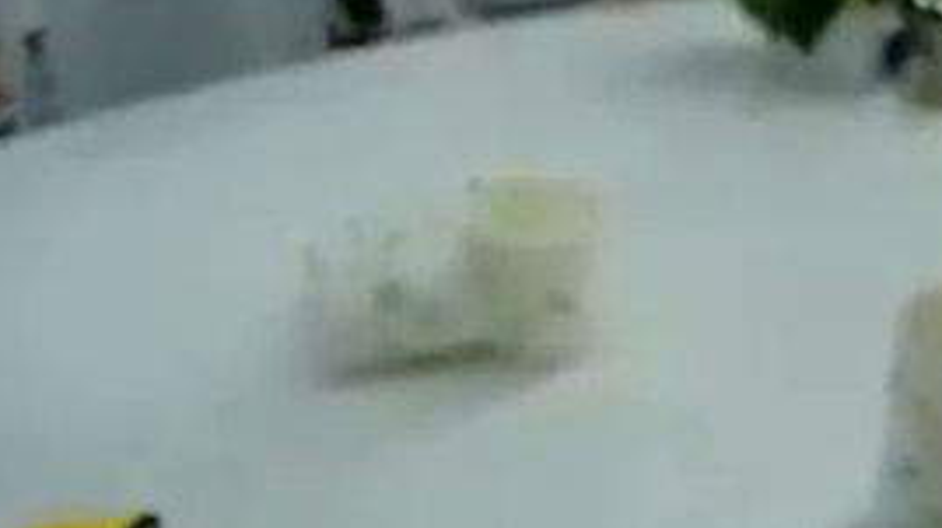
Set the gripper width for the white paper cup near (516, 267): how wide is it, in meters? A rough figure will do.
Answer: 0.06
